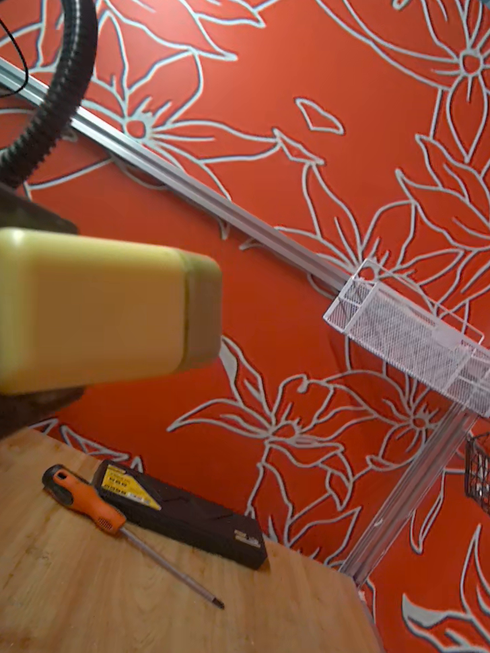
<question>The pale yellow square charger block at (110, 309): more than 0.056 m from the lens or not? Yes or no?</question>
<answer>Yes</answer>
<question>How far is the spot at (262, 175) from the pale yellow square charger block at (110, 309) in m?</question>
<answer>0.687</answer>
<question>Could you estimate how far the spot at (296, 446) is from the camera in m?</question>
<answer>0.800</answer>
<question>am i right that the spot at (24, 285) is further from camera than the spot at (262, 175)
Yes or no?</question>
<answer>No</answer>
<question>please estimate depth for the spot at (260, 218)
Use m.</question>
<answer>0.732</answer>
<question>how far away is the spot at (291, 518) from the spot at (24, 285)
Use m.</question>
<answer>0.836</answer>
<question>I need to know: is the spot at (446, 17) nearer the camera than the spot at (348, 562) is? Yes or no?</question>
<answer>Yes</answer>
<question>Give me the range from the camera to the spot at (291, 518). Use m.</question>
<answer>0.821</answer>
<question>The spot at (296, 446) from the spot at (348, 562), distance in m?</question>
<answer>0.243</answer>
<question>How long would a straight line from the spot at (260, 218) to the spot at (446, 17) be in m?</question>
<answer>0.433</answer>
